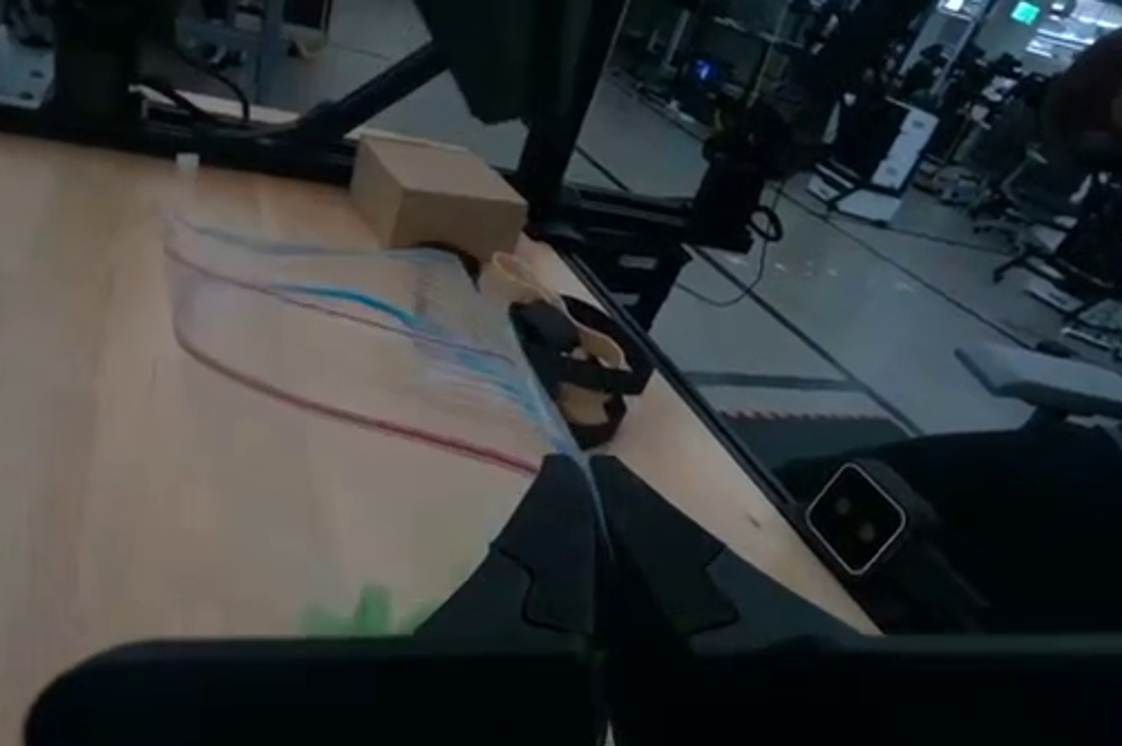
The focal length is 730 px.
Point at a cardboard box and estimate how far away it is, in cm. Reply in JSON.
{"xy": [434, 197], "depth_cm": 51.7}
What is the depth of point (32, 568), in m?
0.237
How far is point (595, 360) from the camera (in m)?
0.453
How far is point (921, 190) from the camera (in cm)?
494.3
